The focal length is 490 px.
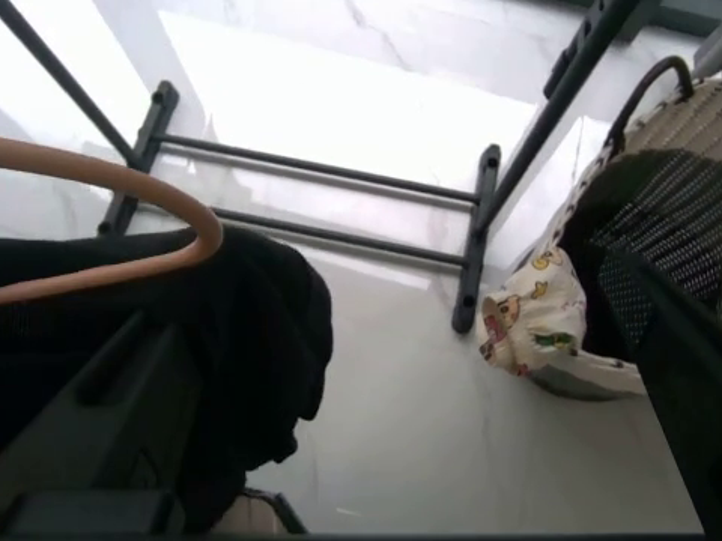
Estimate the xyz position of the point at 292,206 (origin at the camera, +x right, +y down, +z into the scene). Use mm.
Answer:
(-138, -130, 996)

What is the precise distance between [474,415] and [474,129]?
0.596m

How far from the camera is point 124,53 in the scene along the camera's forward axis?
1.094 m

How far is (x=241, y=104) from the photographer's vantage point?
3.485 feet

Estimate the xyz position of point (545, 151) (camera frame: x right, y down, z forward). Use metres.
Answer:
(0.398, -0.258, 1.037)

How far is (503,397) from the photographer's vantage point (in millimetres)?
898

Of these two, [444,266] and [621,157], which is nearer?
[621,157]

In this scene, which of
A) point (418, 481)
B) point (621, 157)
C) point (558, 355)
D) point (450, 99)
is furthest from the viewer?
point (450, 99)

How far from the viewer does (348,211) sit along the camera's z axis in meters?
0.994

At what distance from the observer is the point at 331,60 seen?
1097mm

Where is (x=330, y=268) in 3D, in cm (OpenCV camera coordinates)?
(-5.9, -0.4, 96.1)

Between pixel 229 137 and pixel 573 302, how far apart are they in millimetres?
800

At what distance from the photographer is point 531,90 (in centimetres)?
108.0

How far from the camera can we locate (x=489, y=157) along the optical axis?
99.2 centimetres

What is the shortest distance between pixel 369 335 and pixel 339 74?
58.8cm

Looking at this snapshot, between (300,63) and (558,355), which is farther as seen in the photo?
(300,63)

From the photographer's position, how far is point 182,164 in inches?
40.19

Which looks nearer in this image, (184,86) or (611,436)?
(611,436)

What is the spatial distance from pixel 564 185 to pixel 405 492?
689mm

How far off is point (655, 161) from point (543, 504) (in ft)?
1.993

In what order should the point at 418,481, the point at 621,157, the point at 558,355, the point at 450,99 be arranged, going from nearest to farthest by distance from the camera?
1. the point at 558,355
2. the point at 621,157
3. the point at 418,481
4. the point at 450,99

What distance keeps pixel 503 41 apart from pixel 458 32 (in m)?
0.107

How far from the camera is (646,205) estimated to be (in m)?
0.832
